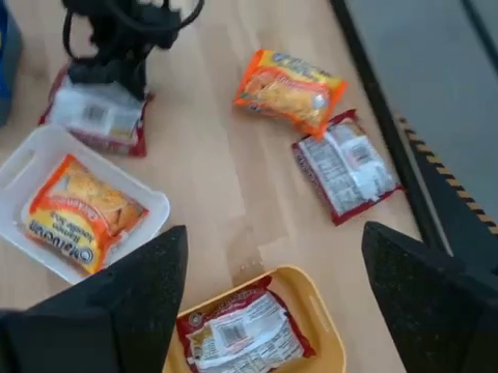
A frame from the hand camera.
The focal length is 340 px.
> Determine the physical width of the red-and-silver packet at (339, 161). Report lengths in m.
around 0.101m
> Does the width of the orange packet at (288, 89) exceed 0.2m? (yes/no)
no
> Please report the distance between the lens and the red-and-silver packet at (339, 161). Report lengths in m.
around 0.483m
